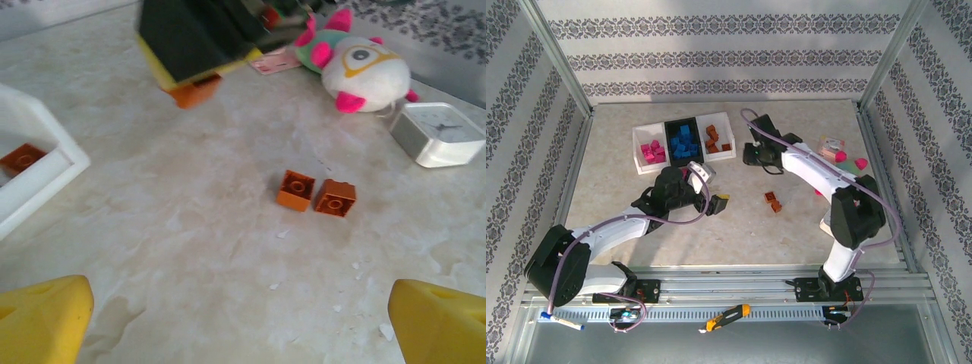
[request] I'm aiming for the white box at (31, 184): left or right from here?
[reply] Left.
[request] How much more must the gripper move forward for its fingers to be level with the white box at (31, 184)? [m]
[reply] 0.140 m.
